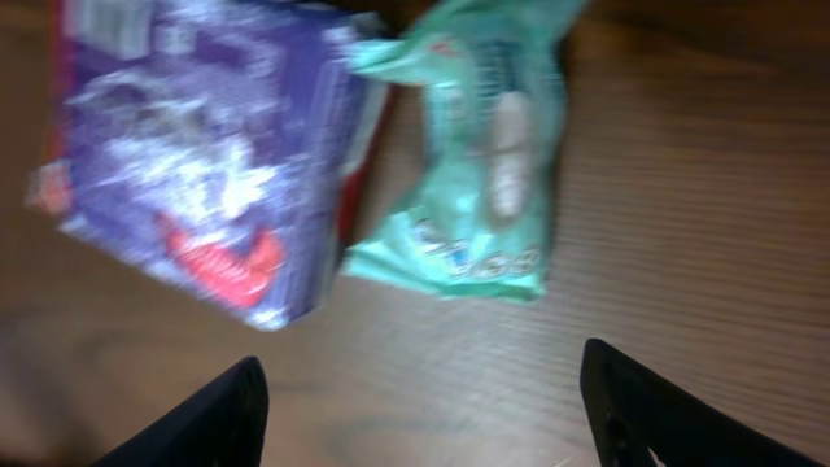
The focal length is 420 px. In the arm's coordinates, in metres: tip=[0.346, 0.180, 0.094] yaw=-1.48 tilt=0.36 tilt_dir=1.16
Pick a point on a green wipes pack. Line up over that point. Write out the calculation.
Green wipes pack: at (459, 244)
Where the gripper would land: (467, 283)
Gap right in the image ~ -0.003 m
Gap up in the image ~ 0.016 m
Image right, in the arm's axes = (cos(yaw), sin(yaw)) = (cos(-1.48), sin(-1.48)) = (0.091, -0.996)
Image up, in the arm's axes = (-sin(yaw), cos(yaw)) = (0.996, 0.091)
Move = gap right * image right + gap up * image up = -0.003 * (0.091, -0.996) + 0.016 * (0.996, 0.091) = (0.016, 0.004) m
Target = tip + move = (0.346, 0.180) + (0.016, 0.004) = (0.362, 0.184) m
Length of the move = sqrt(0.016**2 + 0.004**2) = 0.016 m
Lined up to begin with (within 0.02 m)? 0.016 < 0.02, so yes
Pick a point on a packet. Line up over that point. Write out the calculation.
Packet: at (217, 112)
Where the gripper would land: (467, 283)
Gap right in the image ~ -0.084 m
Gap up in the image ~ 0.061 m
Image right, in the arm's axes = (cos(yaw), sin(yaw)) = (cos(-1.48), sin(-1.48)) = (0.091, -0.996)
Image up, in the arm's axes = (-sin(yaw), cos(yaw)) = (0.996, 0.091)
Move = gap right * image right + gap up * image up = -0.084 * (0.091, -0.996) + 0.061 * (0.996, 0.091) = (0.053, 0.089) m
Target = tip + move = (0.346, 0.180) + (0.053, 0.089) = (0.399, 0.269) m
Length of the move = sqrt(0.053**2 + 0.089**2) = 0.104 m
Lined up to begin with (within 0.02 m)? 0.104 >= 0.02, so no
